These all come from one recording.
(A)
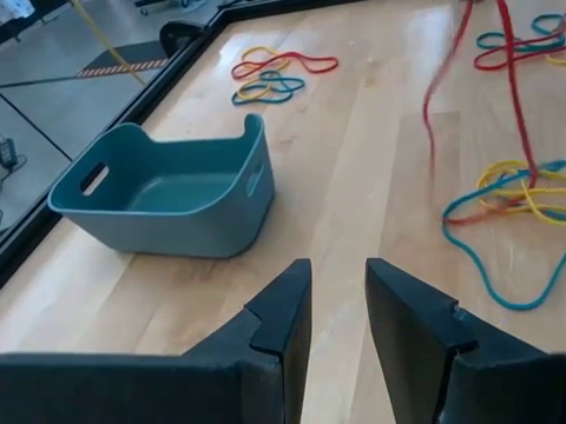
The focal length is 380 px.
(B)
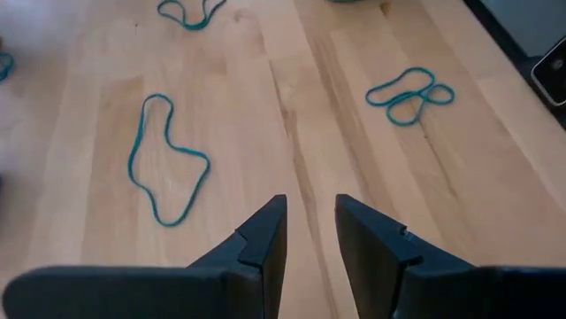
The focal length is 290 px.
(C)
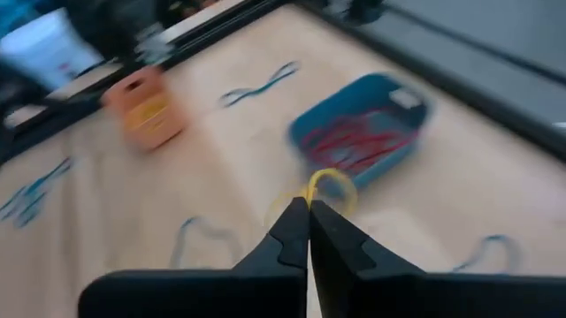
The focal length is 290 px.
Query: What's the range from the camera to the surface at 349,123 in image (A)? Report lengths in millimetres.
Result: Somewhere near 343 mm.
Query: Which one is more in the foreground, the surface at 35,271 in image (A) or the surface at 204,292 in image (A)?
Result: That would be the surface at 204,292 in image (A).
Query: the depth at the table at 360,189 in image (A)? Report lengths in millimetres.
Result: That's 283 mm.
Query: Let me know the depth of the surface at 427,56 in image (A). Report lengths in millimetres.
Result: Roughly 384 mm.
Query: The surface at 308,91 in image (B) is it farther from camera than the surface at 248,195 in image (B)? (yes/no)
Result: Yes.
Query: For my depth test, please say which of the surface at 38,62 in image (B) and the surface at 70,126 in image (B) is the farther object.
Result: It's the surface at 38,62 in image (B).
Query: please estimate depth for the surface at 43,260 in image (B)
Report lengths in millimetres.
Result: Roughly 232 mm from the viewpoint.
